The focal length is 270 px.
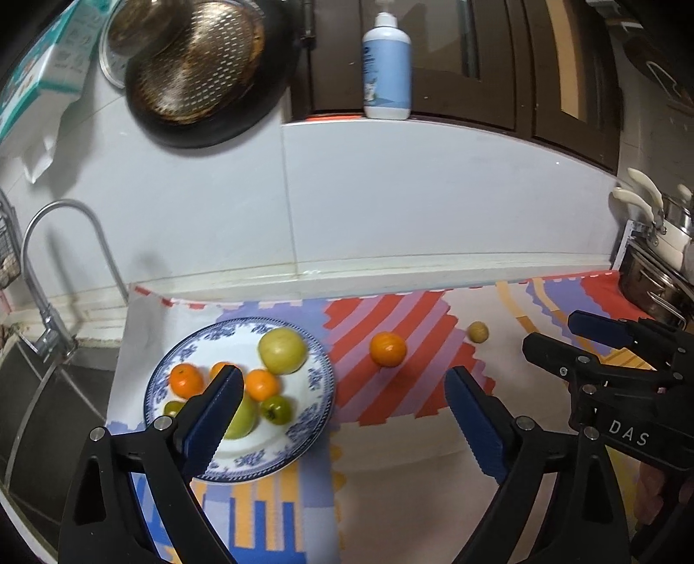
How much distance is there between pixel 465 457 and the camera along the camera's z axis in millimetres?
187

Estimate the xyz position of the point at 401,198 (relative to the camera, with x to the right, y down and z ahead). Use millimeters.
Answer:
(73, -124, 321)

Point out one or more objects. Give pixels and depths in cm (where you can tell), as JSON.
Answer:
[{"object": "pan", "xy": [200, 74]}, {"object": "sink", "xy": [39, 412]}, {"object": "small yellowish fruit", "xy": [478, 332], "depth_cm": 29.4}, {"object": "bottle", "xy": [387, 65]}, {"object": "white tiled wall", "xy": [391, 195], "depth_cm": 31.8}, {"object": "blue-patterned plate", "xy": [312, 391], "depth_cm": 25.0}]

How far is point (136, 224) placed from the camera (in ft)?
0.967

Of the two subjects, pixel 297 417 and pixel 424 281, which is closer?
pixel 297 417

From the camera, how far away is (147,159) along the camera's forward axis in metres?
0.247

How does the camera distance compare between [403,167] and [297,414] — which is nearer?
[297,414]

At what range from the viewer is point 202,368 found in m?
0.277

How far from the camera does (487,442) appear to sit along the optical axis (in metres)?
0.067

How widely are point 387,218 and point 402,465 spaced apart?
11.22 inches

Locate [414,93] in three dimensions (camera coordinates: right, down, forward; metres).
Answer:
(0.102, -0.290, 0.293)

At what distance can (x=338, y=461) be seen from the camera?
0.645 feet

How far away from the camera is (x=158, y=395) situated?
0.232 meters

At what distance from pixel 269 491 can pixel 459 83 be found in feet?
1.799

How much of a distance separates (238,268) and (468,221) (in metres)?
0.336

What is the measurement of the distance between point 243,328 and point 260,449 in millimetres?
170

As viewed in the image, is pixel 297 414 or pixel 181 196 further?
pixel 181 196

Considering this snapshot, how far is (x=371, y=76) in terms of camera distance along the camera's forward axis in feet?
0.789
